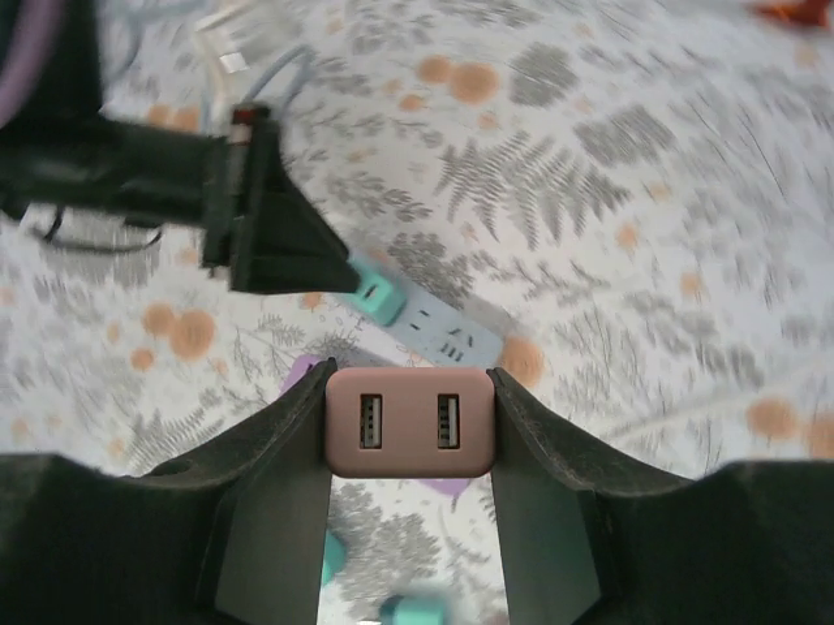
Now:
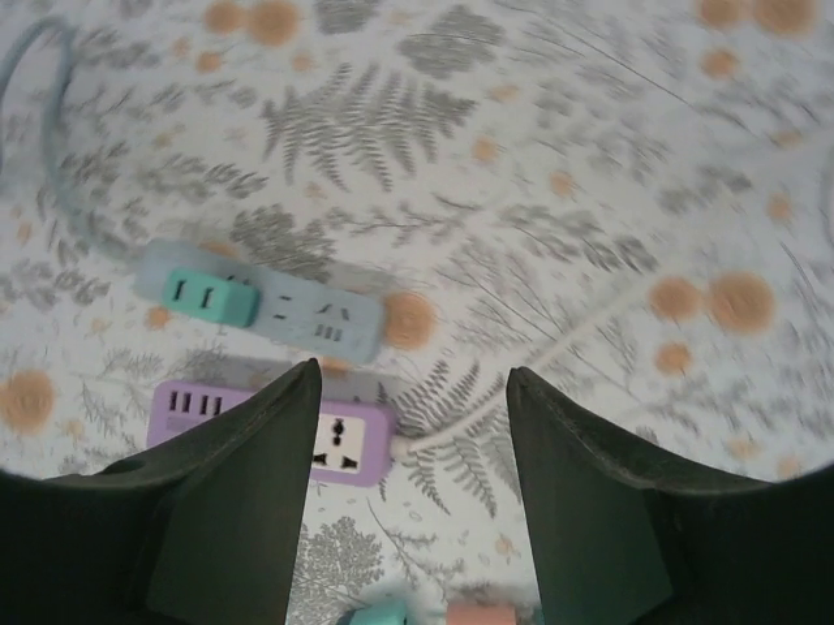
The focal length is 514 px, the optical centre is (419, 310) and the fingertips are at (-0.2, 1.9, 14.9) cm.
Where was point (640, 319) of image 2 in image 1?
[733, 429]
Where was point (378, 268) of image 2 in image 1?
[506, 312]
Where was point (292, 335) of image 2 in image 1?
[420, 345]
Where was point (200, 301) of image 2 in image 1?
[365, 292]
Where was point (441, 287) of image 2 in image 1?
[556, 343]
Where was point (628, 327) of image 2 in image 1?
[719, 432]
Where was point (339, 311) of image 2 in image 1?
[466, 337]
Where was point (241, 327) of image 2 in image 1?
[381, 326]
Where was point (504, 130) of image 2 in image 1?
[651, 224]
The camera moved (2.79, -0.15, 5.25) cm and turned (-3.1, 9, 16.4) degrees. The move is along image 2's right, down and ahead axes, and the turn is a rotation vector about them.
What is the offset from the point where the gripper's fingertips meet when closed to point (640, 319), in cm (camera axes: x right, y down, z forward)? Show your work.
Same point in image 1: (733, 429)
Lens distortion: small
Without the rotation = (733, 429) rotated by (3.1, -9, -16.4) degrees = (645, 318)
Disparity in x = 645 - 640 = 5 px, too small to triangulate
Depth by eye ~ 33.2 cm
Right of the camera = (x - centre x) * depth / focal length = (640 - 419) * 33.2 / 514 = 14.3 cm
Down from the camera = (y - centre y) * depth / focal length = (319 - 310) * 33.2 / 514 = 0.6 cm
Offset = (right, down, depth) - fingertips = (14.3, 0.6, 33.2) - (-0.2, 1.9, 14.9) = (14.5, -1.3, 18.3) cm
If I closed now, would that point be between the fingertips? no
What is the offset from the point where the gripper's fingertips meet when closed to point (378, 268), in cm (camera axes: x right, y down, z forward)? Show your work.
Same point in image 1: (506, 312)
Lens distortion: small
Without the rotation = (506, 312) rotated by (3.1, -9, -16.4) degrees = (419, 272)
Disparity in x = 419 - 378 = 41 px
Pixels from centre = 419 - 419 = 0 px
Depth = (focal length * move right - pixels from centre * move ahead) / disparity = (514 * 2.79 - 0 * 5.25) / 41 = (1434.06 - 0) / 41 = 1434.06 / 41 = 35.0 cm
Right of the camera = (x - centre x) * depth / focal length = (378 - 419) * 35.0 / 514 = -2.8 cm
Down from the camera = (y - centre y) * depth / focal length = (268 - 310) * 35.0 / 514 = -2.9 cm
Offset = (right, down, depth) - fingertips = (-2.8, -2.9, 35.0) - (-0.2, 1.9, 14.9) = (-2.6, -4.8, 20.1) cm
If I closed now, would that point be between the fingertips? no
